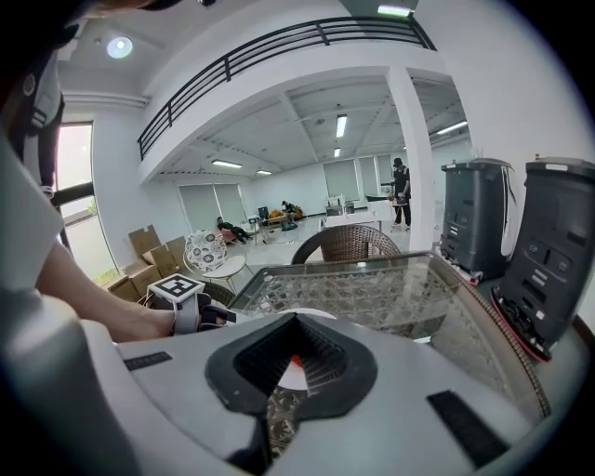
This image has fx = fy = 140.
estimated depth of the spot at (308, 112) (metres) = 2.14
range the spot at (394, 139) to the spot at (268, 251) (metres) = 5.38
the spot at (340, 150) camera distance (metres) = 4.21
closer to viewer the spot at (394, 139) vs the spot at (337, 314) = spot at (337, 314)
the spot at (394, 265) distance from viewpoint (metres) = 0.36
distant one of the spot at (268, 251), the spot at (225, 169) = spot at (225, 169)
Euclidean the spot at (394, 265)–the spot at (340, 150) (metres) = 5.18
